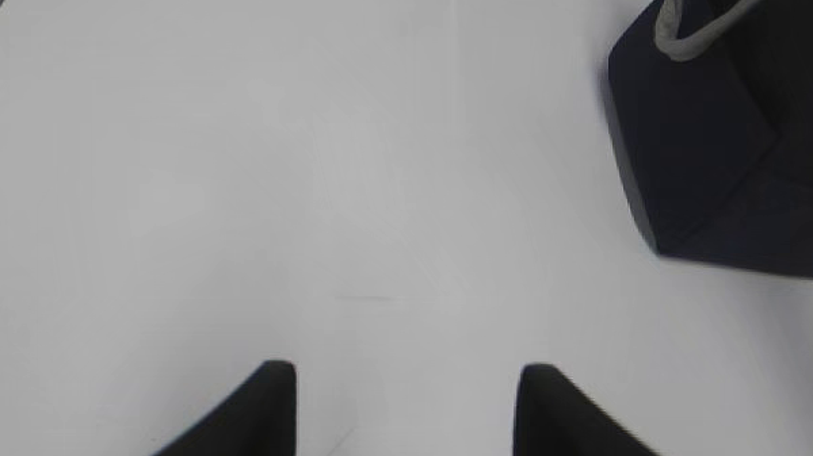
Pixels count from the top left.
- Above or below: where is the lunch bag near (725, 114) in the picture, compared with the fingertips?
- Above.
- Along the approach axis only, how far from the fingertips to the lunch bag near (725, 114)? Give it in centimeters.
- 30.7cm.
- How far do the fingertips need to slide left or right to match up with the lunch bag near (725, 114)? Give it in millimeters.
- Right 191mm.
